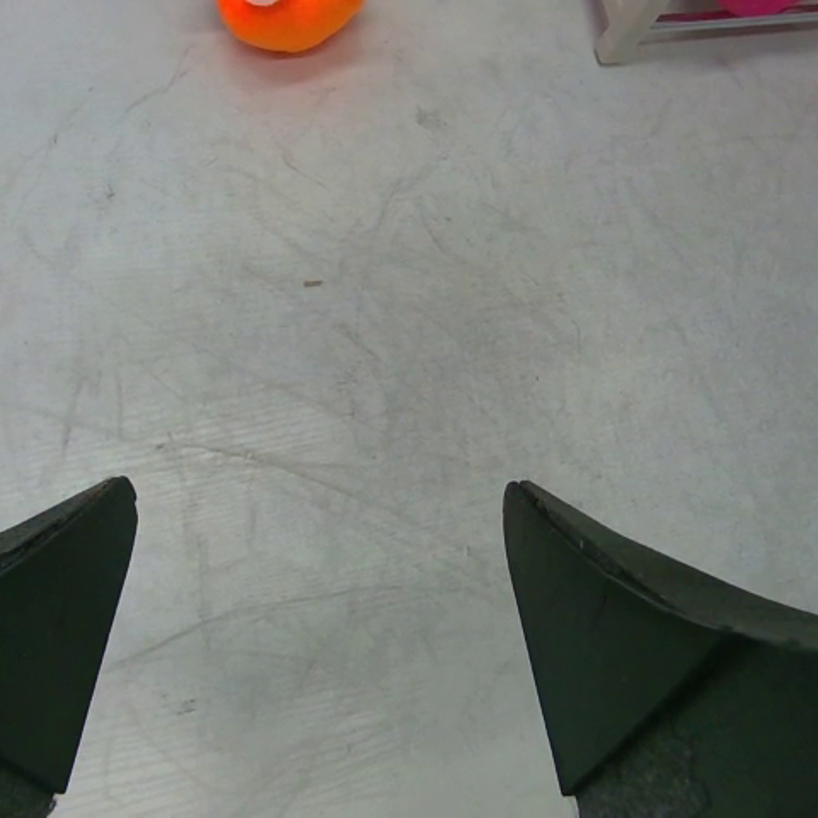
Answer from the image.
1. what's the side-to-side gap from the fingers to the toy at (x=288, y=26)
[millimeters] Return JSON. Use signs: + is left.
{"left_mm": 29}
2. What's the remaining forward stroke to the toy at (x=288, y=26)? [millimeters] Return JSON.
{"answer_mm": 307}
